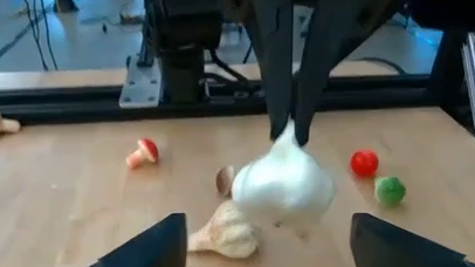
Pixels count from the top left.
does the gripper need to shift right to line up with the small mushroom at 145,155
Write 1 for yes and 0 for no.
0
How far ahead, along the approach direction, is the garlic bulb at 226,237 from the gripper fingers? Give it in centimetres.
About 16.1 cm, forward only.
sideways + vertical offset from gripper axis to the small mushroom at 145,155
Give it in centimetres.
Move the gripper 10.8 cm to the left and 6.7 cm down.
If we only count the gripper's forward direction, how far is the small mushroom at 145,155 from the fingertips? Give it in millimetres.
290 mm along the approach axis.
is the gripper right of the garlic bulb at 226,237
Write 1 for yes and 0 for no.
1
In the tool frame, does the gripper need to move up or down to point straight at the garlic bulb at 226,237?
In the gripper frame, the vertical direction toward the garlic bulb at 226,237 is down.
